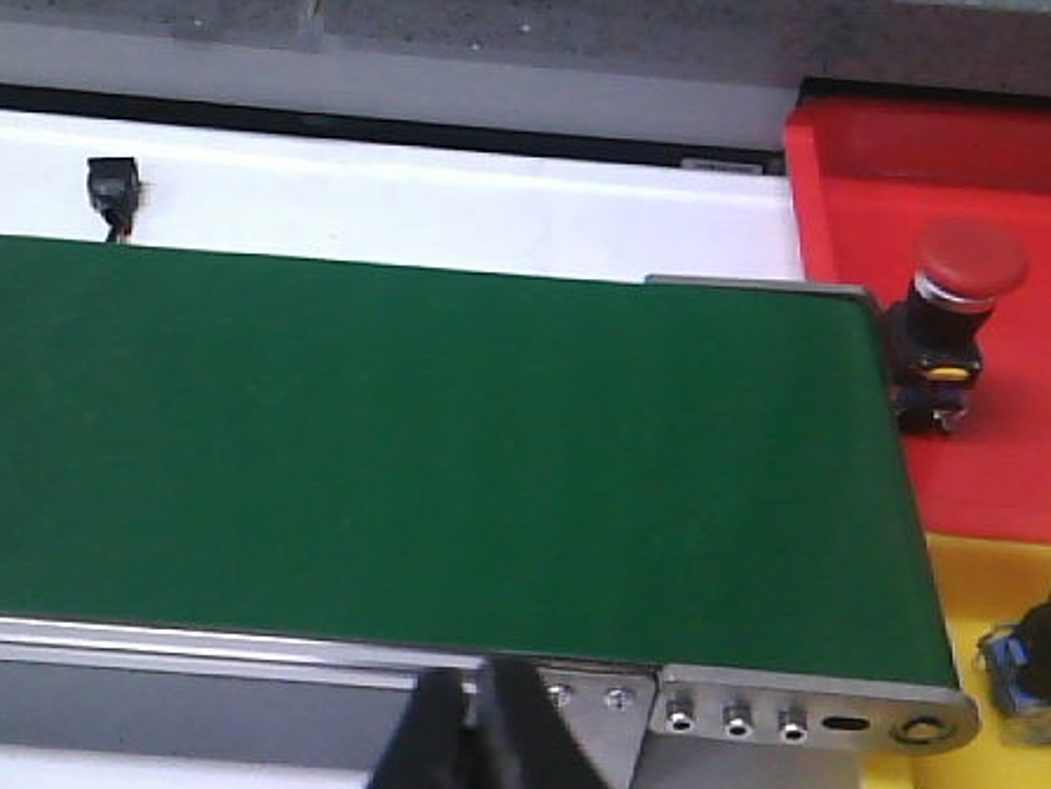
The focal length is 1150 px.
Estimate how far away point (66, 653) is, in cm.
30.3
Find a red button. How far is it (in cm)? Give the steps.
Pixel: (970, 257)
Opposite edges: (918, 259), (1026, 259)
Apparent size = 1026 - 918 = 108 px
Real size ≈ 3.5 cm
Distance = focal length * real size / apparent size = 1150 * 3.5 / 108 = 37.3 cm
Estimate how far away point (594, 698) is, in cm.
29.9
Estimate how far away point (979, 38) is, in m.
0.485
